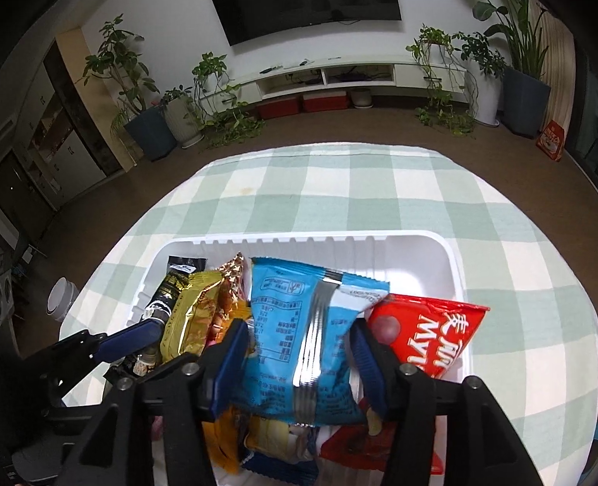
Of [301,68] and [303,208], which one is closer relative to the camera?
[303,208]

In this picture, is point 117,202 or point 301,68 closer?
point 301,68

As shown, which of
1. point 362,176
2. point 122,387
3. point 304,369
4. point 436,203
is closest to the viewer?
point 122,387

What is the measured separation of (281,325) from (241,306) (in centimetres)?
8.3

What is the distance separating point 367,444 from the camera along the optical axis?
9.1cm

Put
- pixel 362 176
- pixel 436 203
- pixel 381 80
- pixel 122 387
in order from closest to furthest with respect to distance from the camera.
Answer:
pixel 122 387 → pixel 436 203 → pixel 362 176 → pixel 381 80

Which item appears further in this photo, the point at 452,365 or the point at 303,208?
the point at 303,208

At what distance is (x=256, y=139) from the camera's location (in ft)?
5.25

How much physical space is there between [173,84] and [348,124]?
1.63 metres

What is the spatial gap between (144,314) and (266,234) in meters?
0.13

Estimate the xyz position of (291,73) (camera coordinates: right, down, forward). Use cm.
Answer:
(-5.3, -127.7, 144.7)

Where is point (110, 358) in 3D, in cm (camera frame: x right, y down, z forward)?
(-13.8, 7.9, 11.6)

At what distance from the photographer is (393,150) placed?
0.28 metres

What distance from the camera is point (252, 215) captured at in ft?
0.87

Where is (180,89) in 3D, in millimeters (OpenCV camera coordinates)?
(-1063, -1426, 1625)

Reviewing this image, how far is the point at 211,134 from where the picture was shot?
6.189ft

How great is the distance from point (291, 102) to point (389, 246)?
1871mm

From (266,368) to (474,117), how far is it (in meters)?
2.08

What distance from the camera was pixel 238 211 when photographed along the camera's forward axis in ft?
0.90

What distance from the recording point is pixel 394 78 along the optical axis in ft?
4.12

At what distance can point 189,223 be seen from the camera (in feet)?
0.94

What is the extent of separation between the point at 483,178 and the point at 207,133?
85.24 inches

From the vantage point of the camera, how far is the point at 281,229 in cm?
24.1
